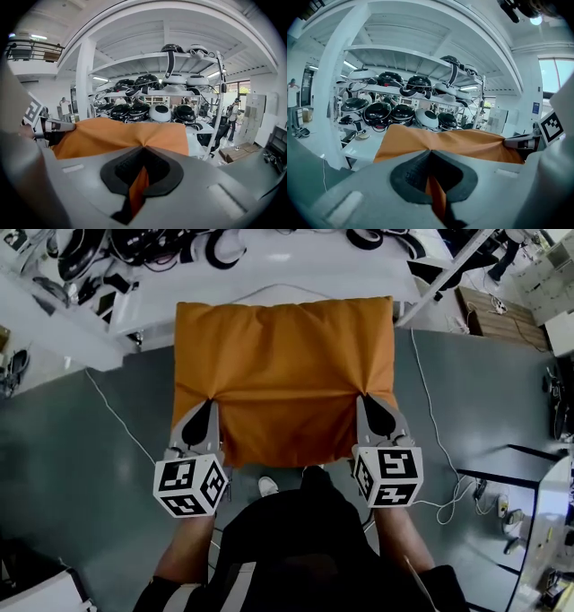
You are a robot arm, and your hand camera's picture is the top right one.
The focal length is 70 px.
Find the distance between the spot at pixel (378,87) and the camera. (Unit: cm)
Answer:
approximately 54.2 centimetres
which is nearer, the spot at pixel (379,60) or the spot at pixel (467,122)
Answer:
the spot at pixel (379,60)
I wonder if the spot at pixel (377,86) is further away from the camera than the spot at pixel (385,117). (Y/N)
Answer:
N
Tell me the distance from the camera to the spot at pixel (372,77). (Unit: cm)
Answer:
approximately 62.1 centimetres
